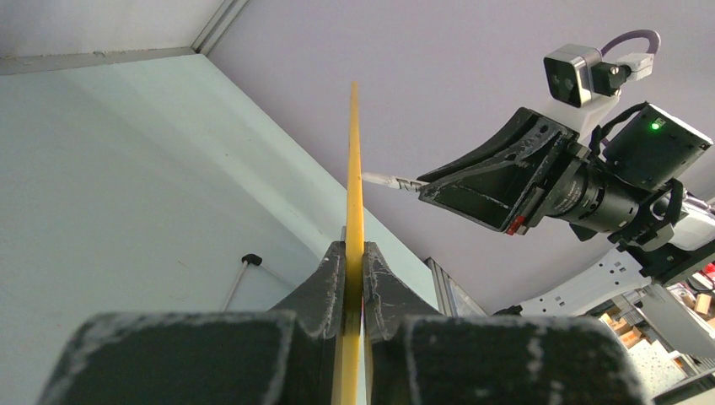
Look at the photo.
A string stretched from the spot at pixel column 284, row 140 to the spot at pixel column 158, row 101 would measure 28 cm.
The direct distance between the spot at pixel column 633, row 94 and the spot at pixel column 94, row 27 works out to 97 cm.
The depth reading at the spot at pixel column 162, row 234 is 35 cm.
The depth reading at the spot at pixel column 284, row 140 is 75 cm.
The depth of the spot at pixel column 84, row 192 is 32 cm.
